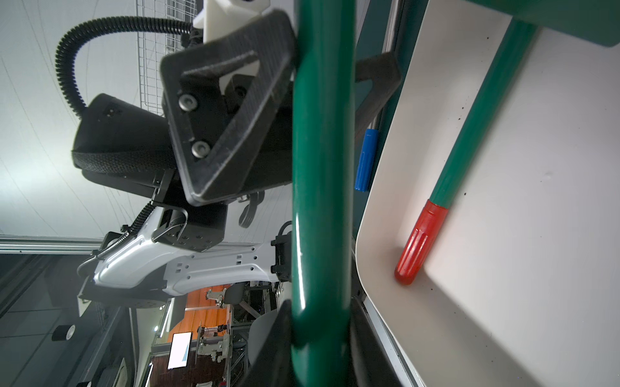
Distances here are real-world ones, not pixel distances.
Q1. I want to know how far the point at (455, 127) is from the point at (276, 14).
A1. 26.3 centimetres.

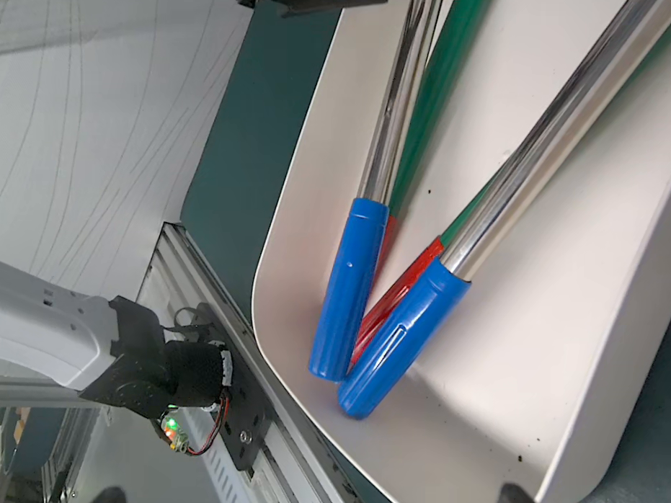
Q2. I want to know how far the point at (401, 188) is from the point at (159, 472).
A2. 45.1 centimetres.

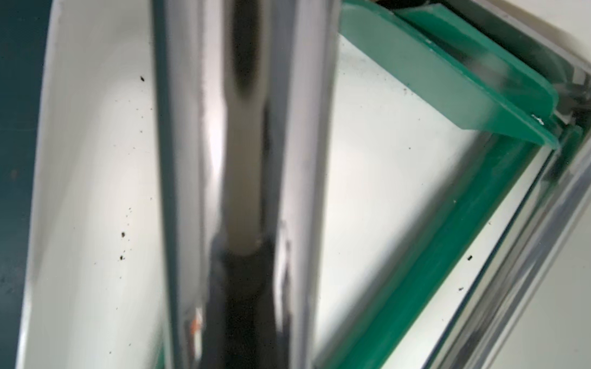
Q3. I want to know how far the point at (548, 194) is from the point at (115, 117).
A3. 20.3 centimetres.

